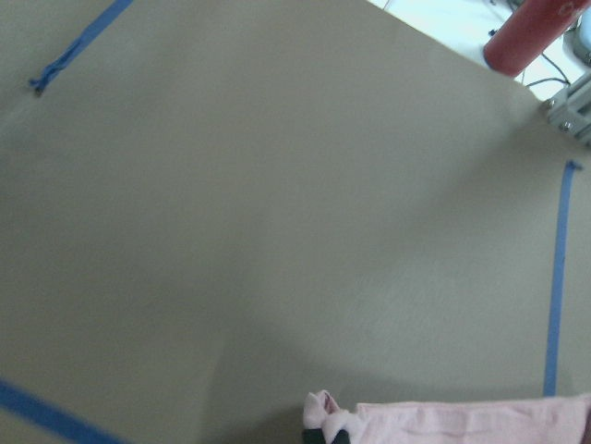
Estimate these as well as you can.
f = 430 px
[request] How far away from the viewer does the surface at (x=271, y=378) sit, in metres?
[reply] The depth is 0.242 m.
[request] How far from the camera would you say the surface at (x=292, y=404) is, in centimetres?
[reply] It's roughly 24.0 cm from the lens.
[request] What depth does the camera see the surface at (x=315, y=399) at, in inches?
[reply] I'd estimate 8.2 in.
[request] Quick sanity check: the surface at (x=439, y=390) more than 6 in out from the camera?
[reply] Yes
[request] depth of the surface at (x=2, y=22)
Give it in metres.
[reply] I'd estimate 0.290 m.
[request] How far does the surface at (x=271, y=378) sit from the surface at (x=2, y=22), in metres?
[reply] Close to 0.295 m.
